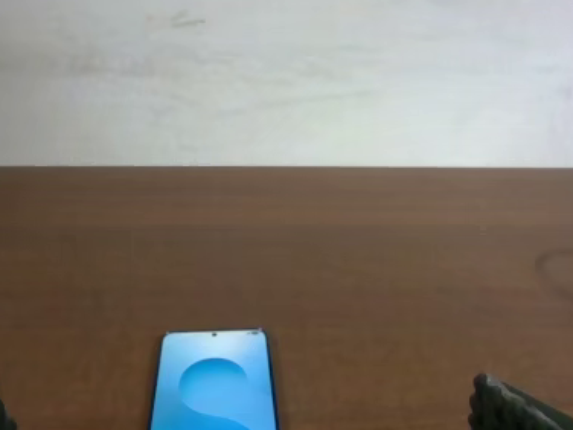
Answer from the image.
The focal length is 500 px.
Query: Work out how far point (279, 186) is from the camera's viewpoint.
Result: Roughly 57.6 centimeters.
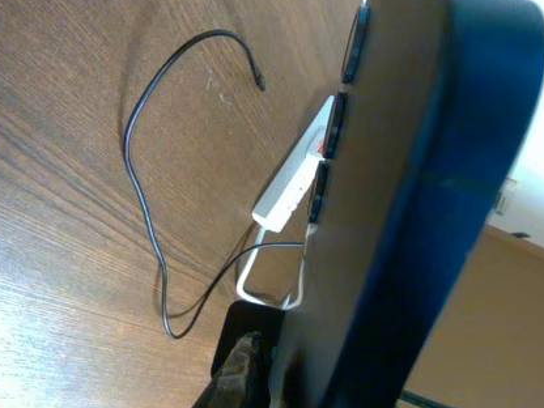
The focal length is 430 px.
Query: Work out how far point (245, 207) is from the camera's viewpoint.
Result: Roughly 54.1 centimeters.
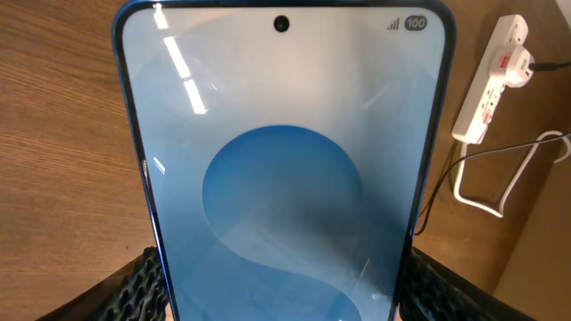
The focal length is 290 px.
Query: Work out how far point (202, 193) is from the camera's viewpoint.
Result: Roughly 8.0 centimeters.
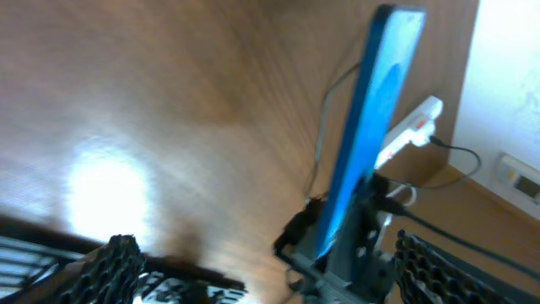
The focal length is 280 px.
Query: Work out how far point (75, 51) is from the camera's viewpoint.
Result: Roughly 23.6 centimeters.
